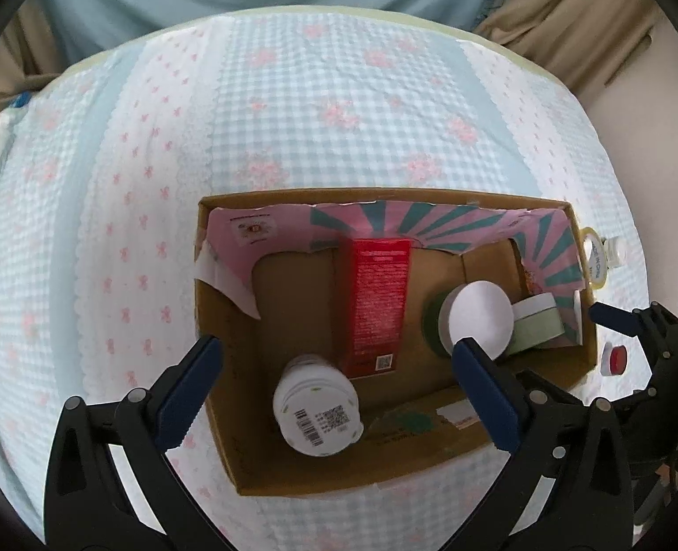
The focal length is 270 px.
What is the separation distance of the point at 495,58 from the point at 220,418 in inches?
27.32

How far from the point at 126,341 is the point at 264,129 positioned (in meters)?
0.238

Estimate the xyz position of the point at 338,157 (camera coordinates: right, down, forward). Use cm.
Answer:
(0.0, -11.3, 24.3)

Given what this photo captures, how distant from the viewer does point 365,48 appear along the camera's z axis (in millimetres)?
290

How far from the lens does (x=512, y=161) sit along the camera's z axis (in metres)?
0.292

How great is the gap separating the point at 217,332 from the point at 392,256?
11.8cm

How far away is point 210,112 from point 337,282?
22.7 centimetres

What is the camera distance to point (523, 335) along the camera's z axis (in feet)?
0.674

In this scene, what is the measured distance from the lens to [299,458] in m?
0.146

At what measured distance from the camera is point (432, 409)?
190 mm

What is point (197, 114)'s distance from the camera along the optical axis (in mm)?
228

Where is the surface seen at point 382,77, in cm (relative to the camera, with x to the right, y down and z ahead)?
(5.7, -25.3, 28.0)

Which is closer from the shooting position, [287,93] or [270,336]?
[270,336]

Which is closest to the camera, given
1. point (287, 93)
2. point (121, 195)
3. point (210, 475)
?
point (210, 475)

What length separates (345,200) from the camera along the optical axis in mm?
145

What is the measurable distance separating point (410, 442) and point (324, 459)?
0.187 ft

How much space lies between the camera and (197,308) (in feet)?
0.381

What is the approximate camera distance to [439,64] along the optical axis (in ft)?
1.023

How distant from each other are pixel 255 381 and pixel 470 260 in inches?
8.64

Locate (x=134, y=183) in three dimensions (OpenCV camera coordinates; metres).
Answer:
(-0.203, -0.090, 0.201)

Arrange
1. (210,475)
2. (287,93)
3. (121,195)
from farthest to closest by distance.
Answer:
(287,93) > (121,195) > (210,475)
